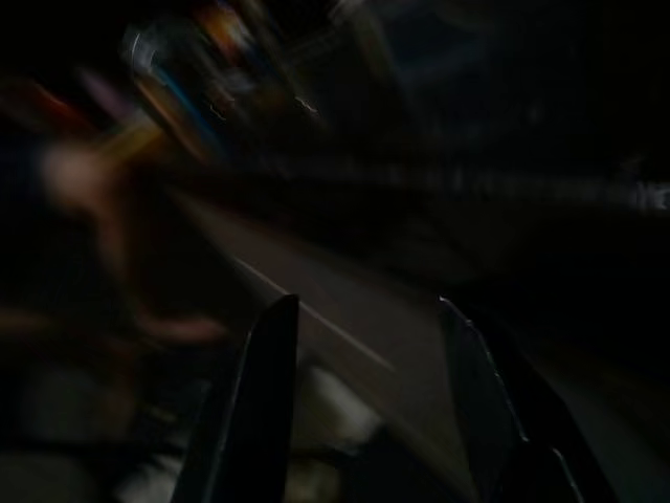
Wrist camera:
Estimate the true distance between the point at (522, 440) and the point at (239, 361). 50 millimetres.
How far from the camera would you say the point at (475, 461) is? 81 millimetres.
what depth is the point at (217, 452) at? 64 millimetres.
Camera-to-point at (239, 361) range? 79 millimetres.
